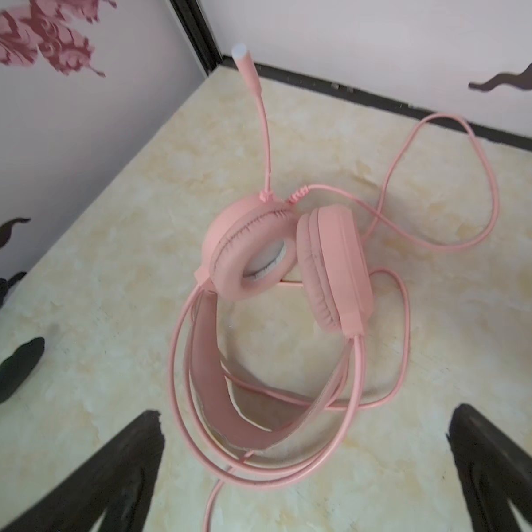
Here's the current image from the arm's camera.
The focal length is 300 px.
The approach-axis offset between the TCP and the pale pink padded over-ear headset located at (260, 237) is 6.7 in.
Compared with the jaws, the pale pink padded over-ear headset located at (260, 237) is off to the left.
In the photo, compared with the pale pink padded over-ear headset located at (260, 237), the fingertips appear lower.
